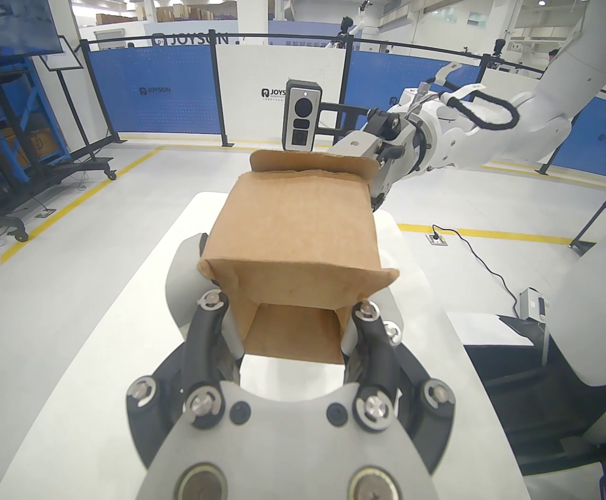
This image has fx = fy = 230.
Say the depth of the point at (403,374). 0.3 ft
Which is at less depth: the point at (123,107) or the point at (395,74)? the point at (395,74)
Estimate how far from the lens the point at (376,80) is. 7.8 ft
What's the camera's distance to the point at (476,356)? 2.0 ft
Given the point at (411,24) and the point at (499,343), return the one farther from the camera. the point at (411,24)
How far is the point at (403,374) away from the point at (123,107)? 12.7 ft
